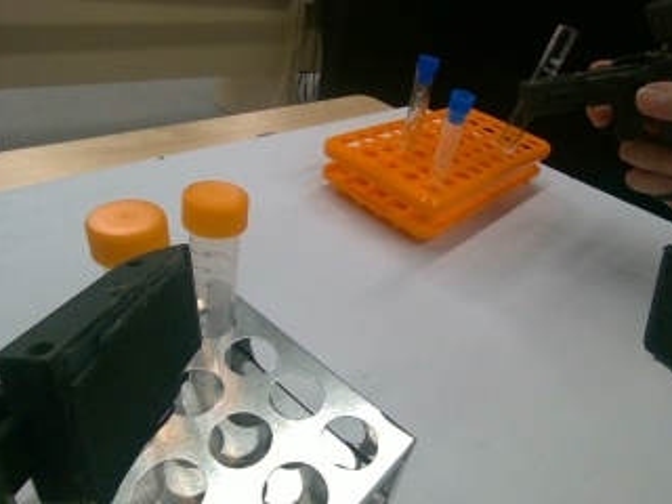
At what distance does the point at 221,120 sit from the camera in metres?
0.567

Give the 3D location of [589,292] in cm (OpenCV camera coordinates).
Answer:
(20.8, 3.4, 35.7)

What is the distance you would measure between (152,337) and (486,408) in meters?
0.224

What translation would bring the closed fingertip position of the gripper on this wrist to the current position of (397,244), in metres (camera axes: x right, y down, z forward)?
(0.032, -0.008, 0.262)

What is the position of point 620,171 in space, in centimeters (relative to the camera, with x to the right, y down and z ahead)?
(65.4, -18.6, 99.3)

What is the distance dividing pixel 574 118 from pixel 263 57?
1211 millimetres

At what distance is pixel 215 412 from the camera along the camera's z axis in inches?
5.81

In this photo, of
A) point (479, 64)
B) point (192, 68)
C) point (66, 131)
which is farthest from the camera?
point (66, 131)

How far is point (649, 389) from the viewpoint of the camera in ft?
0.924

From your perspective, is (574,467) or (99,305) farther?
(574,467)

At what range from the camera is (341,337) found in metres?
0.283

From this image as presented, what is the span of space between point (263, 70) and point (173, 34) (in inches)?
15.07

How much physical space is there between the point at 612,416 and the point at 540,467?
6.9 cm

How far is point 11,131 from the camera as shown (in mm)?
1638

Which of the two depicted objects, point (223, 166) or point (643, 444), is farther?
point (223, 166)

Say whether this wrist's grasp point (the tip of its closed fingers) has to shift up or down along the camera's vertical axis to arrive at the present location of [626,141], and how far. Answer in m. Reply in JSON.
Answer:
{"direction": "up", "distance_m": 0.087}

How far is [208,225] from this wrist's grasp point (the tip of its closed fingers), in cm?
7.0

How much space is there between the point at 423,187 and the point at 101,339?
0.313 metres

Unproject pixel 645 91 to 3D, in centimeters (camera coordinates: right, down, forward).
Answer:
(20.4, -10.6, 28.2)

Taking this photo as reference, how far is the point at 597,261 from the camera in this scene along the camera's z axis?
15.61 inches

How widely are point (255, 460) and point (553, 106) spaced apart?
1.016 ft

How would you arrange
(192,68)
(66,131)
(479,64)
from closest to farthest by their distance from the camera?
1. (479,64)
2. (192,68)
3. (66,131)

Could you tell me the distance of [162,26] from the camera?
1501mm

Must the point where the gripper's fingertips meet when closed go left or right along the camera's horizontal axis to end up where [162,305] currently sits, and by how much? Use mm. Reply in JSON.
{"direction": "left", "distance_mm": 48}

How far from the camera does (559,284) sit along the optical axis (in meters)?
0.360

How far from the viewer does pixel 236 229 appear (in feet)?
0.500

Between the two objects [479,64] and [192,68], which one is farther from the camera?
[192,68]
